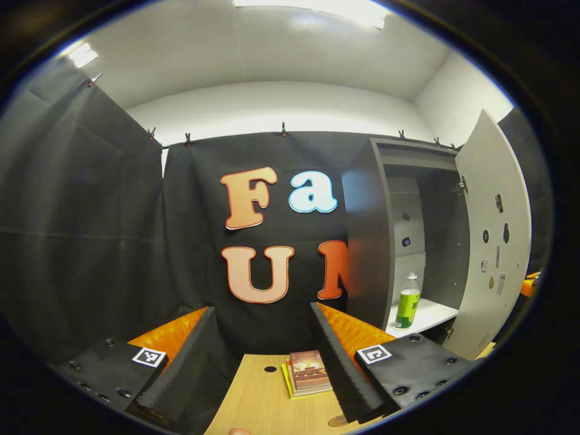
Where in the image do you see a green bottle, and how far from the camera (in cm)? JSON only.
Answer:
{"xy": [407, 302], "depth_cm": 46.6}

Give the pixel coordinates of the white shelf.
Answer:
(427, 317)

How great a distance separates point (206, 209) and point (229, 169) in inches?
10.81

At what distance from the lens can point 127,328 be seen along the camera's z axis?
37.3 centimetres

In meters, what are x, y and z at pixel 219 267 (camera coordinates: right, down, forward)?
(-0.344, 0.288, 0.884)

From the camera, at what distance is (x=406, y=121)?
62.99 inches

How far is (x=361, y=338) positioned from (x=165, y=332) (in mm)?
124

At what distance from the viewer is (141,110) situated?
1.69 m

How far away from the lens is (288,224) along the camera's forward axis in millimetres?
910

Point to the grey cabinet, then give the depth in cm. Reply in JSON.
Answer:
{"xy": [376, 241], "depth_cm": 53.1}

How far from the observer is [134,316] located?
0.44 metres

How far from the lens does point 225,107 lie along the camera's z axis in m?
1.71

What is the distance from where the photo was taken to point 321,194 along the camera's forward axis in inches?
37.47

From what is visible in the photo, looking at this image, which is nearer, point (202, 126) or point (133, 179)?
point (133, 179)

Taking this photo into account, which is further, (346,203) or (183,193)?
(183,193)

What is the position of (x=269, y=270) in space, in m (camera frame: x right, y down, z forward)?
(-0.089, 0.284, 0.867)

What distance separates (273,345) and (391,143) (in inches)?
44.67

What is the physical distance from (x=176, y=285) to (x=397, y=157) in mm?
1102

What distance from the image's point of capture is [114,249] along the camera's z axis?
44.6 cm

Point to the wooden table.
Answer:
(255, 405)
